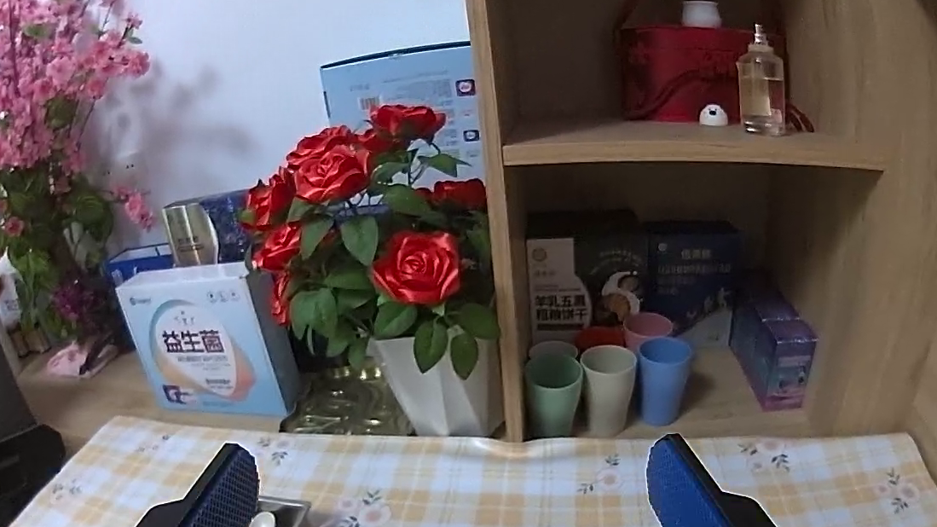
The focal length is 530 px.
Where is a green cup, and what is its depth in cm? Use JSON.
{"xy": [552, 381], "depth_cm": 64.2}
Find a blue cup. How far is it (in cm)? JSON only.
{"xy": [667, 357], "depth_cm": 65.8}
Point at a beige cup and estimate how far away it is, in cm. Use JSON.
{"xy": [610, 365], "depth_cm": 66.0}
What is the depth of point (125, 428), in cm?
73.9
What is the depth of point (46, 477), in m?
0.140
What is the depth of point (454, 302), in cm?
53.4
